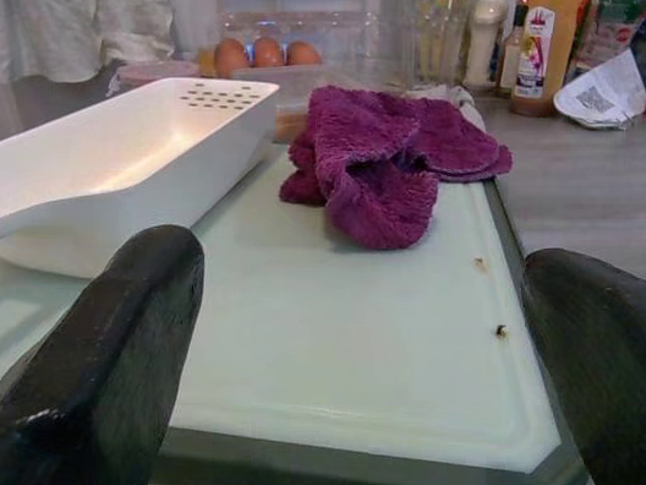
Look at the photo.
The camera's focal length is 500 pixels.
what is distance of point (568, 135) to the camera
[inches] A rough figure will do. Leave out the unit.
20

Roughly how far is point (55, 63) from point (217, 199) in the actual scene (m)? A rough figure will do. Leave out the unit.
0.62

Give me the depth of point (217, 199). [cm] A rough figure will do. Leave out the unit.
30

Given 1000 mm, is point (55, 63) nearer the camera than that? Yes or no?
yes

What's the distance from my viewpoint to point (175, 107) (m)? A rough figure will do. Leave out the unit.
0.40

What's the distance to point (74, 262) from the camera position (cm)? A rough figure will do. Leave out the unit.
23

